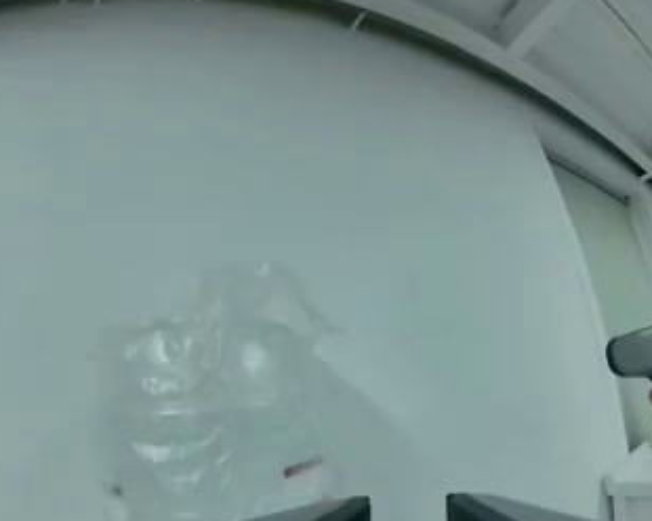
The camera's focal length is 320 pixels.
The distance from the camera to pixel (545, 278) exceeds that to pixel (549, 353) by 0.14m.
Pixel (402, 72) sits 1.23m from the camera.
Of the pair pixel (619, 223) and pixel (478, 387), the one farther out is pixel (619, 223).
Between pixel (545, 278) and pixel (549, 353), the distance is 0.28m.
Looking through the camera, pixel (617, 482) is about 0.59m away.
